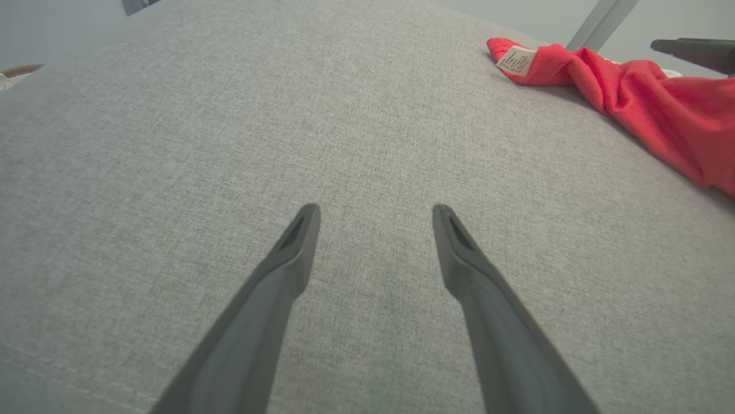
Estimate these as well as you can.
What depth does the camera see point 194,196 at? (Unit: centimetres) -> 14.0
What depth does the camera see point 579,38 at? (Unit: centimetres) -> 60.7
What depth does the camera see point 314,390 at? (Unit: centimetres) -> 11.2
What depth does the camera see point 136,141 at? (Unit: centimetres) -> 15.1
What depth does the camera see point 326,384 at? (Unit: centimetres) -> 11.4
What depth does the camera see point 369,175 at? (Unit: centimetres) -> 16.3
